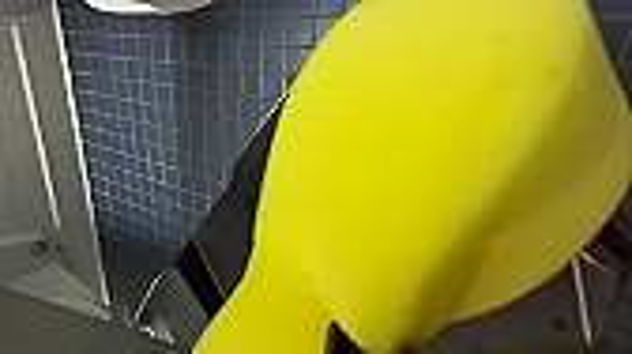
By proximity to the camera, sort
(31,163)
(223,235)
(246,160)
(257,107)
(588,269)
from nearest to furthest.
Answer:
1. (588,269)
2. (246,160)
3. (223,235)
4. (257,107)
5. (31,163)

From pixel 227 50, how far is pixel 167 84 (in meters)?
0.198

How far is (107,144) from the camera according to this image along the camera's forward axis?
933mm

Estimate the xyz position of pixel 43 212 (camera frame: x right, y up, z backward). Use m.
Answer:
(-0.791, -0.098, -0.979)

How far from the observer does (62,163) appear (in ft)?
3.223

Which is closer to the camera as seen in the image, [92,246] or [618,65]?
[618,65]

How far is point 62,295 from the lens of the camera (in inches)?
35.64

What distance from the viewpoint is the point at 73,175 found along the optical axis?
101.3 centimetres

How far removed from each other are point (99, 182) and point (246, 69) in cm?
67.0

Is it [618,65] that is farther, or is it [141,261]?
[141,261]

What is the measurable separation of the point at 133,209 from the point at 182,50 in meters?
0.504

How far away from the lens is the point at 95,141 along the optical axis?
955 mm

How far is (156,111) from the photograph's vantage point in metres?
0.798

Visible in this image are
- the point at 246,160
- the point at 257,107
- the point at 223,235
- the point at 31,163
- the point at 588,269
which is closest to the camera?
the point at 588,269

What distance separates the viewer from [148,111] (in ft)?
2.663

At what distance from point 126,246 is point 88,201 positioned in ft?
0.659

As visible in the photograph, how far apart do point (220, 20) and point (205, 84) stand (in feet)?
0.440

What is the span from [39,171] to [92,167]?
130mm

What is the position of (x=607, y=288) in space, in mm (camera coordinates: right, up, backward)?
(226, -81, -245)

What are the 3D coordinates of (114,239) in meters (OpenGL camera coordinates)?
(-0.625, -0.192, -1.064)

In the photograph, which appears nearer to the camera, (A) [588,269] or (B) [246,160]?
(A) [588,269]

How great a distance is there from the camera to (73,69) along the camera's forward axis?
0.909 meters

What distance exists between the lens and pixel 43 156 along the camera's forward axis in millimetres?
943
